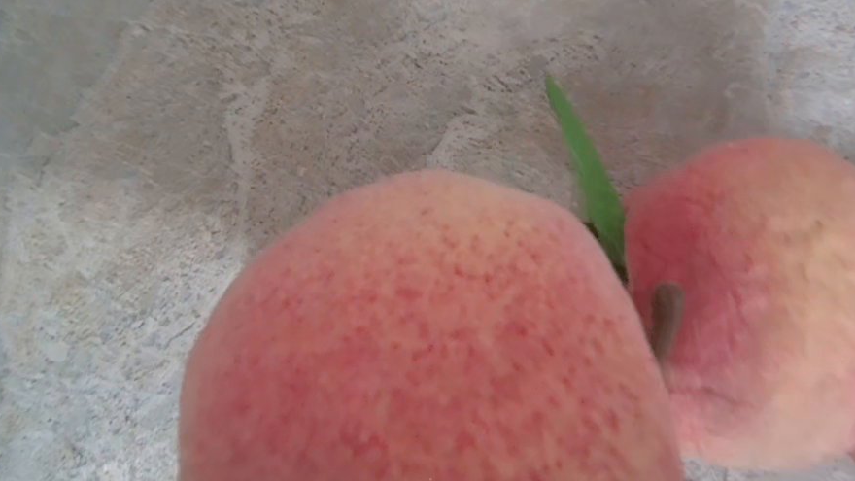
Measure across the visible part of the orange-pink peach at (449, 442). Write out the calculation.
Actual size ≈ 5.9 cm
Opposite edges: (180, 442), (675, 442)
Apparent size = 675 - 180 = 495 px
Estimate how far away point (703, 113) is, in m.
0.175
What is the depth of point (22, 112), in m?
0.140
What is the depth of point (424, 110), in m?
0.158
